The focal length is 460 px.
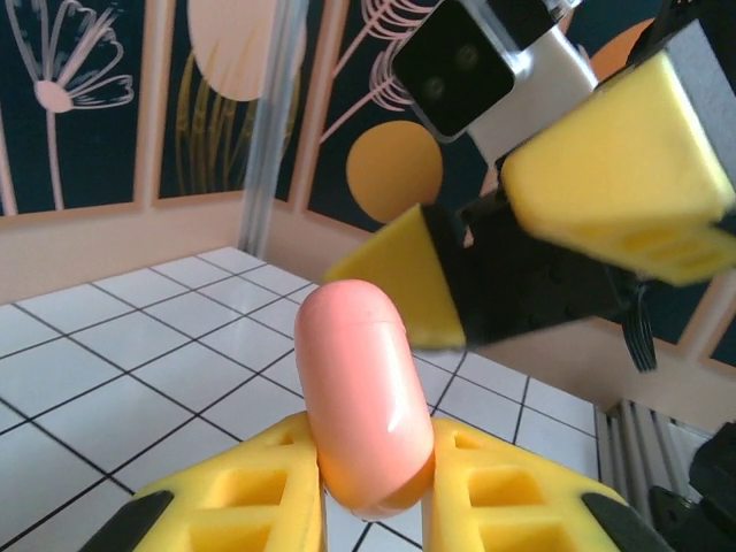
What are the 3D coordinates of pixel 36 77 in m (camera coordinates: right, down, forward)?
(-0.359, -0.219, 0.490)

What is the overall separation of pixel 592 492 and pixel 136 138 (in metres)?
0.701

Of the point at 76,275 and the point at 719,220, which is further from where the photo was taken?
the point at 76,275

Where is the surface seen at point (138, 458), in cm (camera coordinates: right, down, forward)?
(-19.8, 15.6, 39.3)

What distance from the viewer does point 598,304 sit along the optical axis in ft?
0.504

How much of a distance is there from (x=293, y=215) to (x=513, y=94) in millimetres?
743

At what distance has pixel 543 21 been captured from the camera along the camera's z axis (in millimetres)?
162

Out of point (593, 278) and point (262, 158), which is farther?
point (262, 158)

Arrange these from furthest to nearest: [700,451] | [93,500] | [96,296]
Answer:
[96,296] → [700,451] → [93,500]

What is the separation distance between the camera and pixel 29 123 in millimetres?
500

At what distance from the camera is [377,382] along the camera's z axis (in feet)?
0.243

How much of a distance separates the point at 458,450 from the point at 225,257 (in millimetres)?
824

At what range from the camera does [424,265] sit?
0.173 metres

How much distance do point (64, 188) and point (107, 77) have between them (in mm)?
147

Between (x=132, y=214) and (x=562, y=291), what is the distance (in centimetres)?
66.0

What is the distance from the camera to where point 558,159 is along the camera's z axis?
0.085m

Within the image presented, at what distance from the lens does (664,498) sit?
1.645 ft

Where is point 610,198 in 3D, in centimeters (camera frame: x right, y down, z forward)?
(4.5, -1.5, 8.3)

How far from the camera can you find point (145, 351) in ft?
1.740

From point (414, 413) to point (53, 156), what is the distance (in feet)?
2.033

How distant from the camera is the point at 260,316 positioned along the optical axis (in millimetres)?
674

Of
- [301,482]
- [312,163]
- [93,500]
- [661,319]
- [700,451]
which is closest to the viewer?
[301,482]

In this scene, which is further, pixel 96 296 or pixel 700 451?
pixel 96 296
